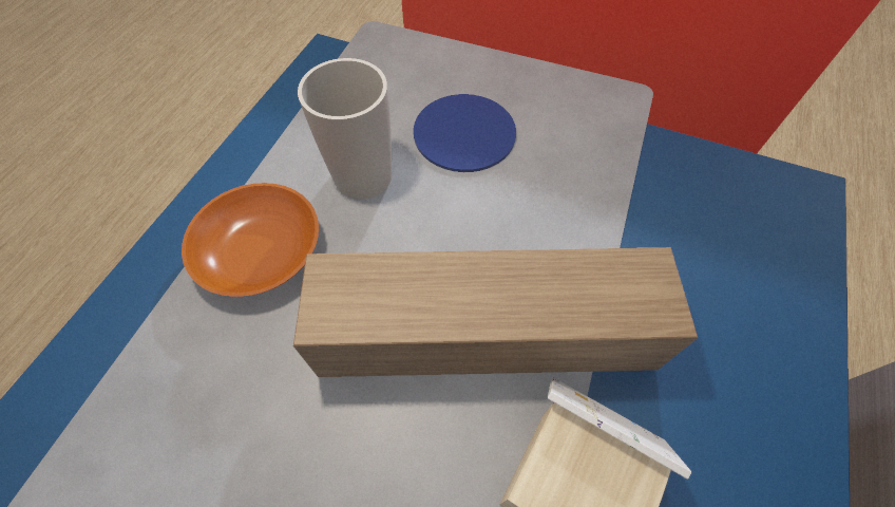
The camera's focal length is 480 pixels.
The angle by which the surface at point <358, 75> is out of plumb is 1°.
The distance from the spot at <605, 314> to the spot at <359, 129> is 0.22 m.
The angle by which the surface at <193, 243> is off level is 58°.
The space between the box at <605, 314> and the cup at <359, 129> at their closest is 0.09 m.
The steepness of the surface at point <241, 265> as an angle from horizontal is 0°.
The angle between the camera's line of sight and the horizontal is 60°.
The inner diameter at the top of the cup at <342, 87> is 0.06 m.
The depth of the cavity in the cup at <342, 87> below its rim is 0.10 m.
